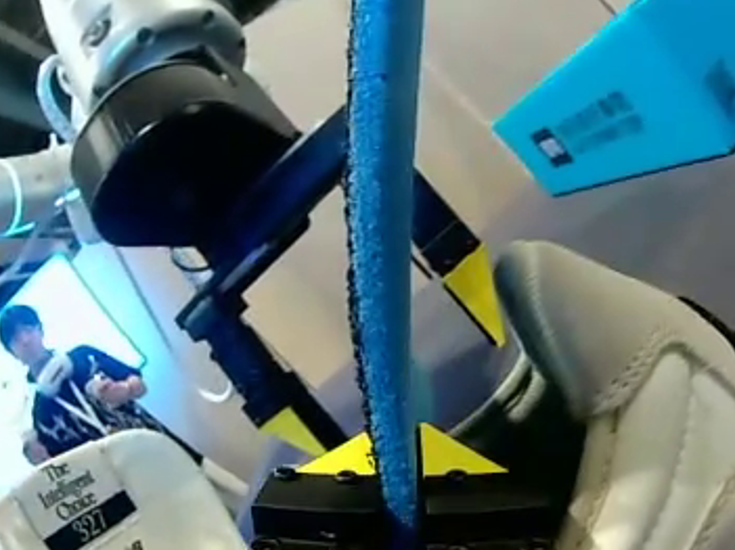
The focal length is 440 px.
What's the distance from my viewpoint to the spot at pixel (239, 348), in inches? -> 7.6
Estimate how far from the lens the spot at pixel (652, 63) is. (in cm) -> 26.6
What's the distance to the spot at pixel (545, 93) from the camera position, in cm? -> 42.5
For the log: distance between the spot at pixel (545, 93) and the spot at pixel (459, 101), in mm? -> 1433
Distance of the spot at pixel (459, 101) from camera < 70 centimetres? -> Nope.
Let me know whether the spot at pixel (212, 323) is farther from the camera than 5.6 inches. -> Yep.
